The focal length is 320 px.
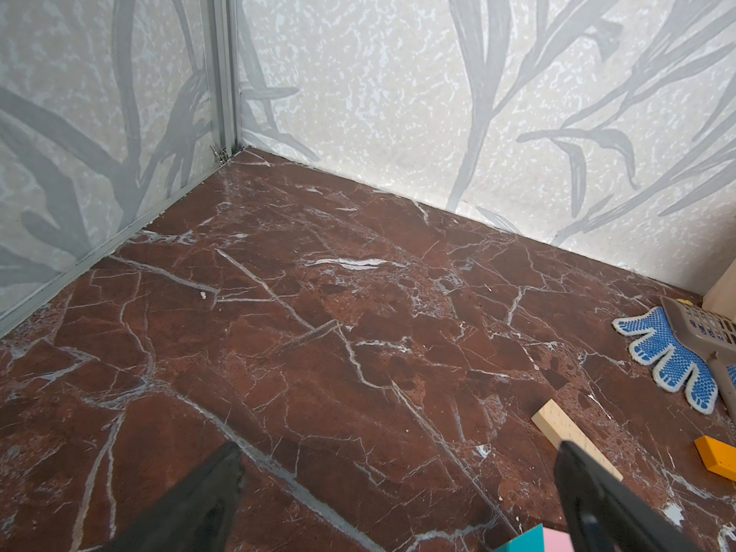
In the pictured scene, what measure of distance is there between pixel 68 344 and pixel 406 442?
265 millimetres

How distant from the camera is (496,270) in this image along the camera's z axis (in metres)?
0.441

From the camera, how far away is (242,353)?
28.3cm

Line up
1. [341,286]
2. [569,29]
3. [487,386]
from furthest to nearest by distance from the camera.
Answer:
[569,29]
[341,286]
[487,386]

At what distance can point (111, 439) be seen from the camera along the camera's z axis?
0.225 metres

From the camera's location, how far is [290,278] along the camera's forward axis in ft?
1.158

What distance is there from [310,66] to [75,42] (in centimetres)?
26.2

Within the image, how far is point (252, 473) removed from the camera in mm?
224

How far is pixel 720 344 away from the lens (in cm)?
37.9

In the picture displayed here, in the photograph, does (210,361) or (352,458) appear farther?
(210,361)

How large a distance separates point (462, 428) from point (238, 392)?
0.185 m

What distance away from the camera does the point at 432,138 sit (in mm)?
507

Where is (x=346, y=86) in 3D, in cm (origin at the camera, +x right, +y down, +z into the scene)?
(-2.9, -26.8, 49.0)

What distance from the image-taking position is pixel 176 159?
48.2cm

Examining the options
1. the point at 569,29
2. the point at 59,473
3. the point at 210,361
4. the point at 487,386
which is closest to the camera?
the point at 59,473

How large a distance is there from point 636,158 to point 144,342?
66.0 centimetres

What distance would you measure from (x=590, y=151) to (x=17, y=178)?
67.4cm

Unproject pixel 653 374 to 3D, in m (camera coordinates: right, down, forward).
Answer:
(0.343, 0.111, 0.353)

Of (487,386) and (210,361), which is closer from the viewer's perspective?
(210,361)

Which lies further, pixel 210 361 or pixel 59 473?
pixel 210 361

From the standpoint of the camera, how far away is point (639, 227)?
514mm

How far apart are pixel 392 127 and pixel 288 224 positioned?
23.3 cm

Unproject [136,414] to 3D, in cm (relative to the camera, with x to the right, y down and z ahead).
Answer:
(-15.7, 8.9, 23.7)
